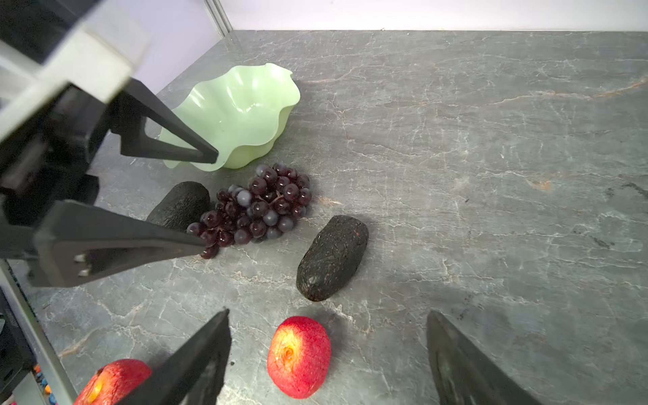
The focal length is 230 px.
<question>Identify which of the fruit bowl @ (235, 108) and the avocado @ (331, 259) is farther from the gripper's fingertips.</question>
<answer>the fruit bowl</answer>
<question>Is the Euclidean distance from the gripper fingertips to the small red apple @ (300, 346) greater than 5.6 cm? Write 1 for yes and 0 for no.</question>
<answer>1</answer>
